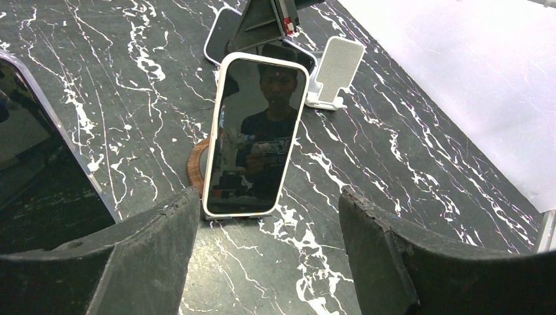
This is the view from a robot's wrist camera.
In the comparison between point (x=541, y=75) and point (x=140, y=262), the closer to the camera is point (x=140, y=262).
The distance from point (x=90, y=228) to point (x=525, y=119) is 0.72 m.
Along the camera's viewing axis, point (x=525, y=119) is 0.55 m out.
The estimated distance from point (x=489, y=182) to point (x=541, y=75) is 0.21 m.
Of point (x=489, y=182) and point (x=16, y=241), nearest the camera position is point (x=16, y=241).
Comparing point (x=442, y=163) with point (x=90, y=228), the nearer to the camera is point (x=90, y=228).
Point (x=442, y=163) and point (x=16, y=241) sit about 0.57 m from each other.
